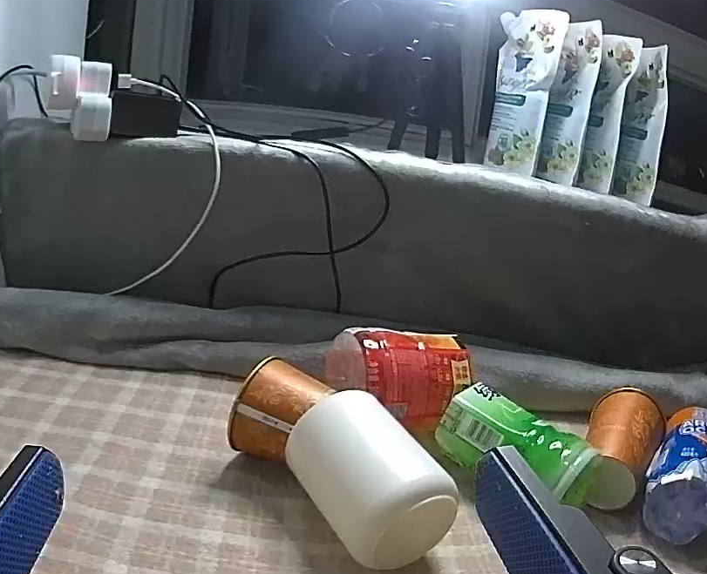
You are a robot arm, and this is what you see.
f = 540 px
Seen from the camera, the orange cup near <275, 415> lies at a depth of 32.4 cm.
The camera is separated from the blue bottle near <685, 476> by 30.3 cm.
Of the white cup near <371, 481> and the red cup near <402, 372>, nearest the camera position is the white cup.
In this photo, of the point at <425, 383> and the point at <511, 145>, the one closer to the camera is the point at <425, 383>.
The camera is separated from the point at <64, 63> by 38.8 cm.
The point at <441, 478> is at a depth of 27.1 cm.
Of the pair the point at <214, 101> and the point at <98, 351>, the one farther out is the point at <214, 101>.
